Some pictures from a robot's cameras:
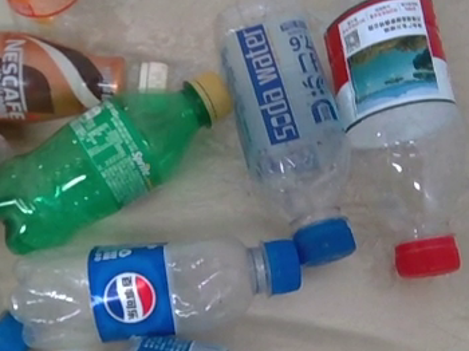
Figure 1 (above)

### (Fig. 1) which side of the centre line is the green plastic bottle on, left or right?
left

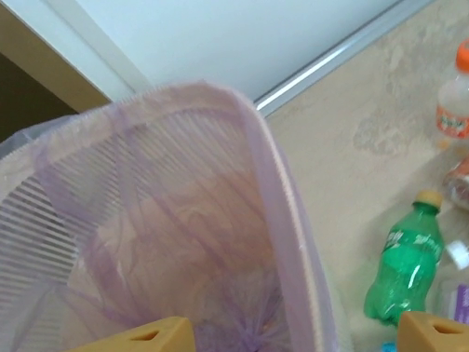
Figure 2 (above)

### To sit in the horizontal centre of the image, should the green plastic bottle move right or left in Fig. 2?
left

